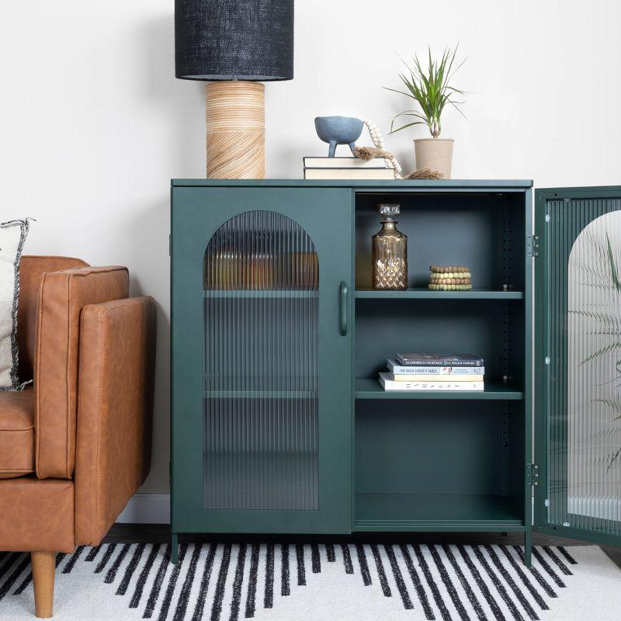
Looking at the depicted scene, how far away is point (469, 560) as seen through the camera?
6.95 feet

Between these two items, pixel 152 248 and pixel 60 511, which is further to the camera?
pixel 152 248

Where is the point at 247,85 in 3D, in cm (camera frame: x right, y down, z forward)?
(-20, -70, 220)

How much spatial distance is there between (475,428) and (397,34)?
4.48 feet

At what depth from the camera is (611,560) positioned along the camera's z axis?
213cm

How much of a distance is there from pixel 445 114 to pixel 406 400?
3.25 ft

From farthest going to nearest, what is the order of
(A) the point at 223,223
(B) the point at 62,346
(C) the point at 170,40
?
(C) the point at 170,40, (A) the point at 223,223, (B) the point at 62,346

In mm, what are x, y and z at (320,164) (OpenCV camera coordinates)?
(29, -433, 2115)

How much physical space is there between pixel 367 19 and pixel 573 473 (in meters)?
1.62

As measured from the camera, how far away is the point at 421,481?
242cm

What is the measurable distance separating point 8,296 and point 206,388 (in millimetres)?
636

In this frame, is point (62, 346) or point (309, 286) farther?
point (309, 286)

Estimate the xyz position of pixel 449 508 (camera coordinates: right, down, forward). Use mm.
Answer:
(435, 620, 2229)

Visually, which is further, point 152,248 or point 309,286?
point 152,248

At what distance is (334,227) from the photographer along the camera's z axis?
2.04 m

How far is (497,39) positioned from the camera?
2430mm

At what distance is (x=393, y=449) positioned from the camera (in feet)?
7.93

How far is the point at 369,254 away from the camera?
7.84ft

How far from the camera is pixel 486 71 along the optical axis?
7.98ft

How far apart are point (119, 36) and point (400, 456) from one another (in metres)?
1.72

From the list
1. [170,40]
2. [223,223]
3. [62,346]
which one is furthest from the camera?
[170,40]

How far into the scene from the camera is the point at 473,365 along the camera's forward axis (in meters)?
2.13

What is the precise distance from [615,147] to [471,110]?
0.51m
